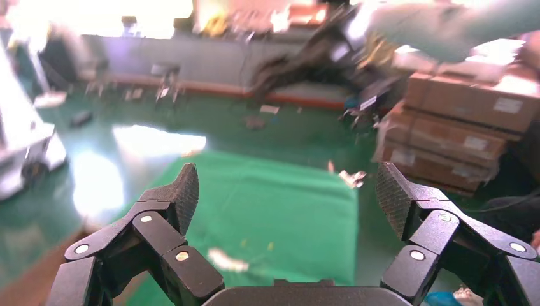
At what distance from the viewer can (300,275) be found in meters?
0.57
